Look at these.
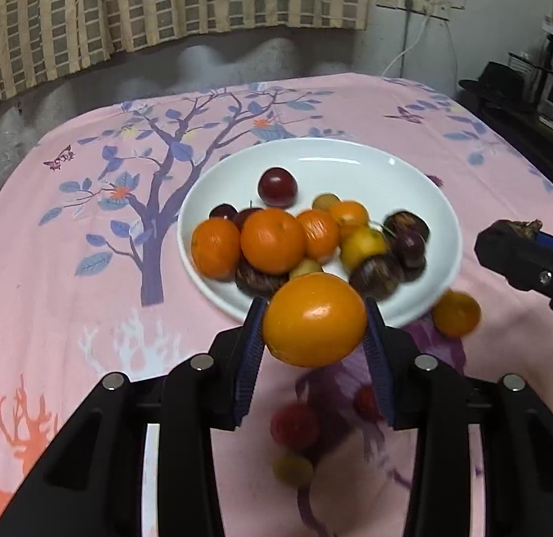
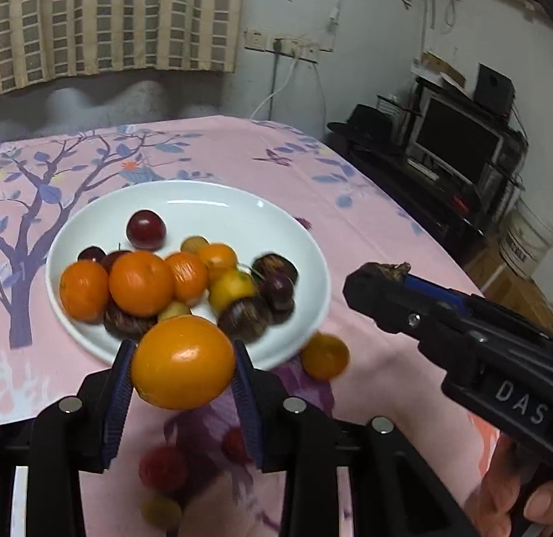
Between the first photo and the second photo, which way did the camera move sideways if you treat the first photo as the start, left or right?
right
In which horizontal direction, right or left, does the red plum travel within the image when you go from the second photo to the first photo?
right
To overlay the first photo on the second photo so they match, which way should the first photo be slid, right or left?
left
